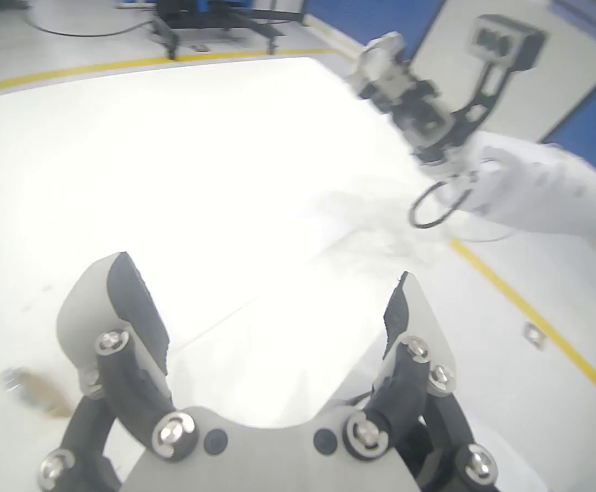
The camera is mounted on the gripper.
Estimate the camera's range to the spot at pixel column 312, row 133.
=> 52.9cm.
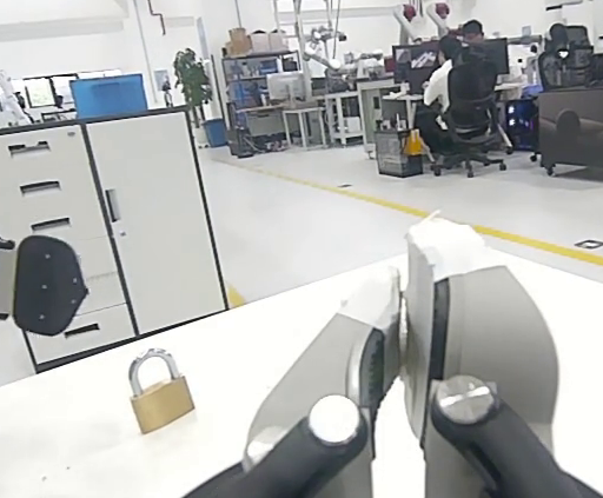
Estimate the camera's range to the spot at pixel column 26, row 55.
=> 694.9cm.
